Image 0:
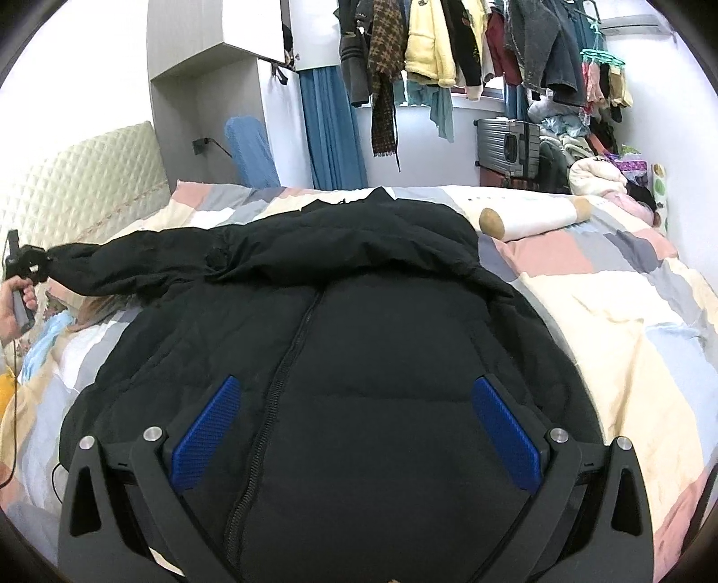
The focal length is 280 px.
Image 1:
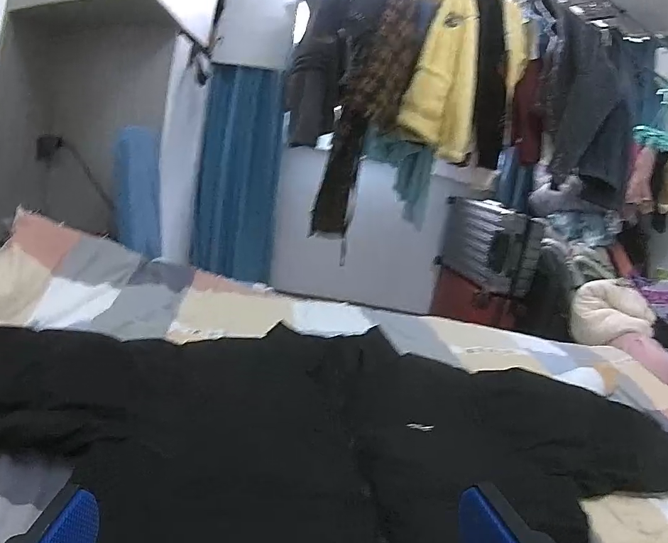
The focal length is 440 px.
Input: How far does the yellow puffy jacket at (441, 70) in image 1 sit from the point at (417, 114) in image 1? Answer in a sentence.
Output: A string stretched from the point at (417, 114) in image 1 to the yellow puffy jacket at (441, 70) in image 1 would measure 17.7 centimetres.
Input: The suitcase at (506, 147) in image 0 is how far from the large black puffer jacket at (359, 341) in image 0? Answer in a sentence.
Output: The 3D distance between the large black puffer jacket at (359, 341) in image 0 and the suitcase at (506, 147) in image 0 comes to 183.9 centimetres.
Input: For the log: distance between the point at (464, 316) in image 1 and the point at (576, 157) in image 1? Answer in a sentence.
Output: The point at (464, 316) in image 1 and the point at (576, 157) in image 1 sit about 100.8 centimetres from each other.
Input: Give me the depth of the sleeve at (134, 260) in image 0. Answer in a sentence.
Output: The scene depth at the sleeve at (134, 260) in image 0 is 44.7 centimetres.
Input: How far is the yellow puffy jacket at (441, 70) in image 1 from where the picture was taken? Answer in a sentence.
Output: Seen from the camera, the yellow puffy jacket at (441, 70) in image 1 lies at a depth of 127.4 centimetres.
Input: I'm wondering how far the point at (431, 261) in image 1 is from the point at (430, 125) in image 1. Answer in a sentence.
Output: The Euclidean distance from the point at (430, 125) in image 1 to the point at (431, 261) in image 1 measures 131.0 centimetres.
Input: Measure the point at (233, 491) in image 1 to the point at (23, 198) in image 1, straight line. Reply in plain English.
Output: Straight-line distance, the point at (233, 491) in image 1 to the point at (23, 198) in image 1: 129.3 centimetres.
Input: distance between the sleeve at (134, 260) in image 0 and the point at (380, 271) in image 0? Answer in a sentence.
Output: The actual distance between the sleeve at (134, 260) in image 0 and the point at (380, 271) in image 0 is close to 51.7 centimetres.
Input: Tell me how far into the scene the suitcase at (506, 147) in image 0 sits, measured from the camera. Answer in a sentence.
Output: The z-distance from the camera to the suitcase at (506, 147) in image 0 is 141.6 centimetres.
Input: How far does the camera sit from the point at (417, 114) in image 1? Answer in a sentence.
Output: From where the picture was taken, the point at (417, 114) in image 1 is about 131.8 centimetres away.
